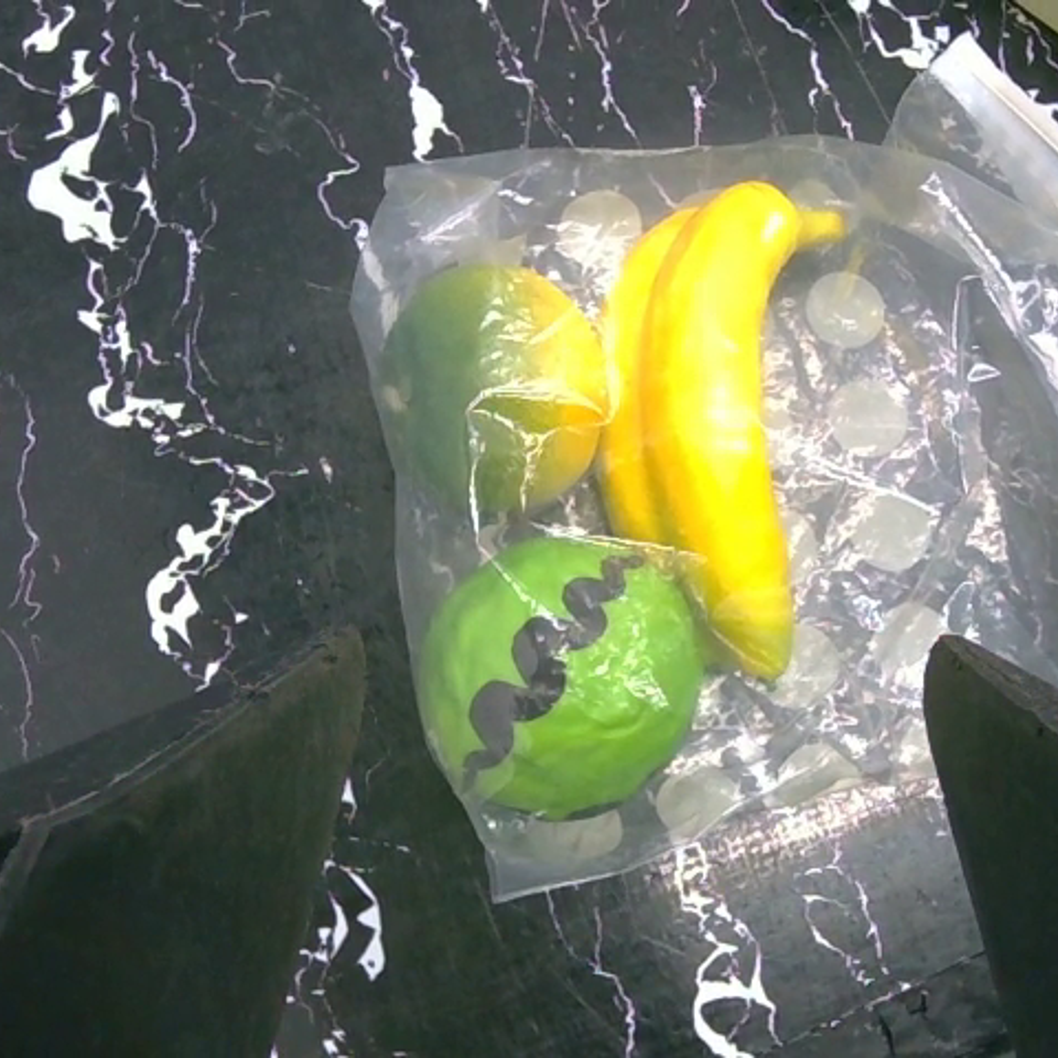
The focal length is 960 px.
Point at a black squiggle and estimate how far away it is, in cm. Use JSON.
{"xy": [505, 704], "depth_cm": 24.1}
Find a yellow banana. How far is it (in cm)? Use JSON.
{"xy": [746, 230], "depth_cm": 28.6}
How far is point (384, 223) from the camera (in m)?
0.30
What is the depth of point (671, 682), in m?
0.25
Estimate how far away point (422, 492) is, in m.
0.27
